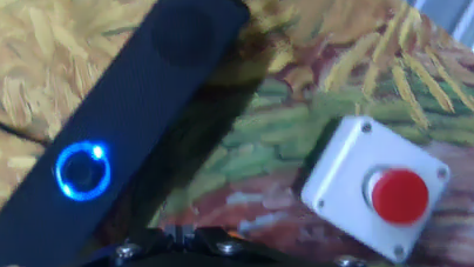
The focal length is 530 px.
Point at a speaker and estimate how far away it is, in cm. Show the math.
Location: (35, 238)
Edge pixels: (61, 131), (128, 181)
Span in the image = sqrt((128 - 61)^2 + (181 - 131)^2) = 84 px
True span ≈ 5.6 cm
Depth = focal length * true span / span in the image = 530 * 5.6 / 84 = 35.3 cm
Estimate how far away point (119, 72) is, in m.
0.351
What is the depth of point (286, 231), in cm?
40.5
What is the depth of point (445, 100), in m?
0.415
